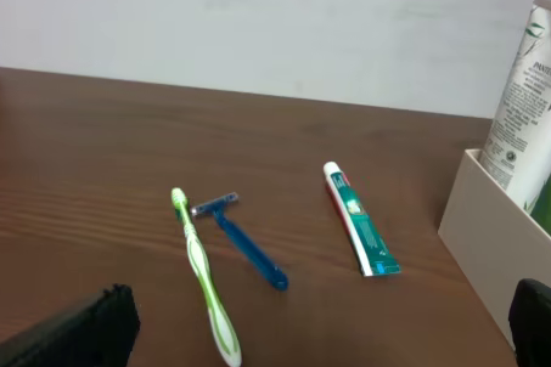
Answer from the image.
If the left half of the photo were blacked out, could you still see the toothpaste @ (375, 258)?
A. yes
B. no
A
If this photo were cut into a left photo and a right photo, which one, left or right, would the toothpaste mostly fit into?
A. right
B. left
A
